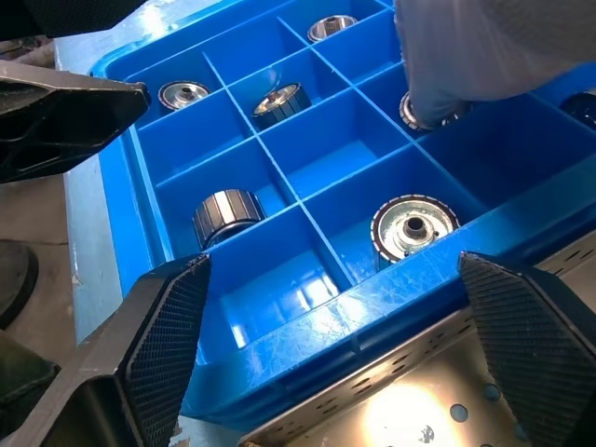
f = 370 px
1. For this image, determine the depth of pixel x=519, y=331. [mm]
77 millimeters.
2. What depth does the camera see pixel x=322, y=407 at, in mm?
118 millimeters.
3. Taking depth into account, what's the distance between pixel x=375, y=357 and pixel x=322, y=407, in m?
0.024 meters.
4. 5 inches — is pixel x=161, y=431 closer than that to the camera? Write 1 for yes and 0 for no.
1
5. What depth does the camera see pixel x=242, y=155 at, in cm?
17.9 centimeters.
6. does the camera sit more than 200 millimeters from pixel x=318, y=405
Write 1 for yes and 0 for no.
0
